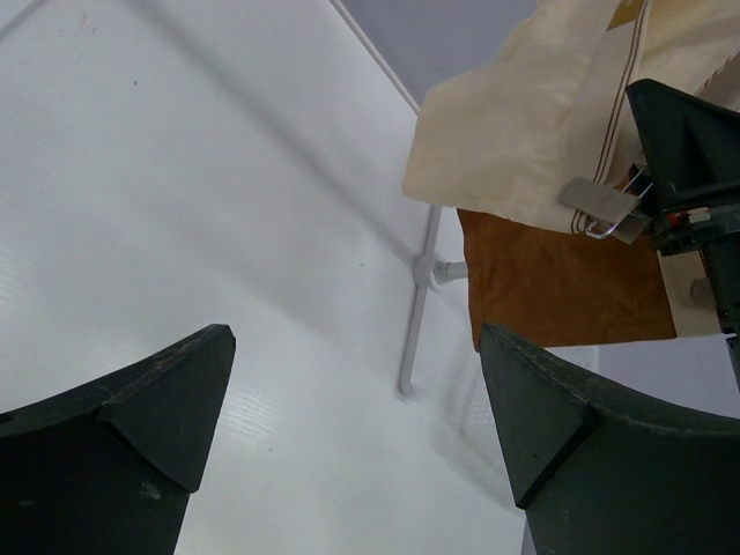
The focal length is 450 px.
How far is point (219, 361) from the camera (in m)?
0.141
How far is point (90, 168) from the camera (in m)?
0.361
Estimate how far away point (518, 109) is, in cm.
33.9
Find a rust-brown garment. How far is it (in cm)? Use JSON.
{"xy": [563, 289], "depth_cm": 36.9}
